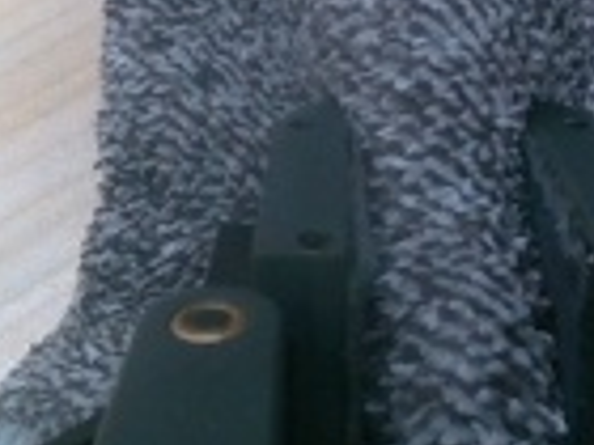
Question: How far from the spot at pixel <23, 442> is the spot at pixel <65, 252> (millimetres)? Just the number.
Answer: 49

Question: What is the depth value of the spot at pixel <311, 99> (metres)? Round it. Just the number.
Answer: 0.11

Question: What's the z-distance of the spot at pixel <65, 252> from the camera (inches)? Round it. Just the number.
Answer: 6

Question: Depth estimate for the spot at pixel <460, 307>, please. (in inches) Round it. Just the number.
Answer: 3

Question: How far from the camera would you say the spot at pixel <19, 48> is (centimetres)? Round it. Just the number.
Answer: 16

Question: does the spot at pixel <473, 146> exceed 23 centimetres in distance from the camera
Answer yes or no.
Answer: No.

